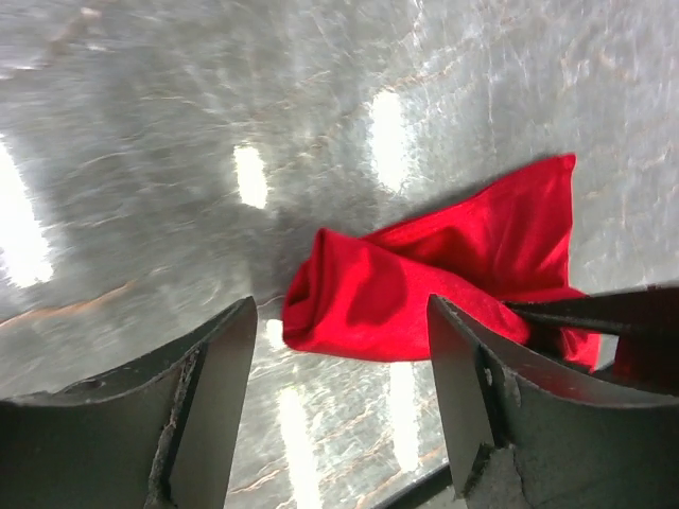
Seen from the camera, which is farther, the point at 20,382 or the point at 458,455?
the point at 20,382

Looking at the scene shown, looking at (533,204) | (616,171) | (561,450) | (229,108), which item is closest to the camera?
(561,450)

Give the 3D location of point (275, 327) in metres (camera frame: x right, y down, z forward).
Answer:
(-0.032, 0.032, 0.191)

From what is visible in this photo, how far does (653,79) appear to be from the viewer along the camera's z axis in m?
0.289

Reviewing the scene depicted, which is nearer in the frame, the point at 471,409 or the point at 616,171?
the point at 471,409

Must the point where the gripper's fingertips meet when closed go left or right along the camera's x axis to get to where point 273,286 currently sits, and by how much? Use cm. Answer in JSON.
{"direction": "left", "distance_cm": 3.0}

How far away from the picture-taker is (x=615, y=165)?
295mm

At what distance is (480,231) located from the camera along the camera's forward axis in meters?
0.233

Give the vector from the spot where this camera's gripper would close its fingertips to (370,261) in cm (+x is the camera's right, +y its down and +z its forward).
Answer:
(1.3, -1.6, 3.5)

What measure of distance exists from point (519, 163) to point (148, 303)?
0.210 m

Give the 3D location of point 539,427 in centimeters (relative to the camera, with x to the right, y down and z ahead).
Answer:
(3.0, 2.6, 6.4)

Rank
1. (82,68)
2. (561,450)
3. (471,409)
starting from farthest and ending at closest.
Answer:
(82,68) > (471,409) > (561,450)

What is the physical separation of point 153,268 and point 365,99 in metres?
0.113

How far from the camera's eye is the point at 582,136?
0.875ft

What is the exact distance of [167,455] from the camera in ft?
0.250

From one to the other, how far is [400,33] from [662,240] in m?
0.323

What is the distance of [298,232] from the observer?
0.184 meters

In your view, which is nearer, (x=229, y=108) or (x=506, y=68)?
(x=229, y=108)

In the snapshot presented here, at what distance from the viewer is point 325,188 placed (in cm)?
18.4

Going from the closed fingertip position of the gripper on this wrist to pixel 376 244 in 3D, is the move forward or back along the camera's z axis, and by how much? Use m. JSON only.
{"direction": "forward", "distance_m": 0.053}

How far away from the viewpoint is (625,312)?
177mm

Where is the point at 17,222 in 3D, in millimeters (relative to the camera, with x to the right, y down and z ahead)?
(-106, -11, 133)

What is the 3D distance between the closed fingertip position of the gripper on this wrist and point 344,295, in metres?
0.026

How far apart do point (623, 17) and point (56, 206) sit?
1.056 ft

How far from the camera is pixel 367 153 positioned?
19.0 cm

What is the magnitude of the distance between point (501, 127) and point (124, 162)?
187mm

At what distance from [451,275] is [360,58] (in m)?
0.108
